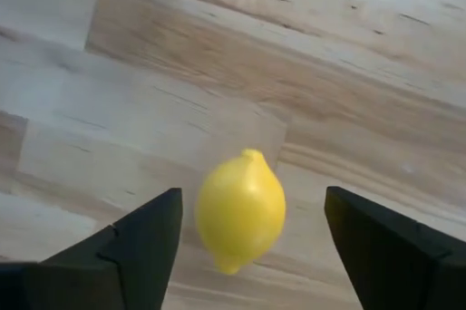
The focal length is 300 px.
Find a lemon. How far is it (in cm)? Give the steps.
Location: (239, 210)
Endpoints: (214, 169), (265, 252)
Size in the image = sqrt((265 - 214)^2 + (252 - 169)^2) = 97 px
Real size: about 4.5 cm
Depth = focal length * real size / size in the image = 300 * 4.5 / 97 = 13.9 cm
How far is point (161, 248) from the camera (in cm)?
8.1
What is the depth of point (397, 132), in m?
0.17
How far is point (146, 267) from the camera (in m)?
0.07
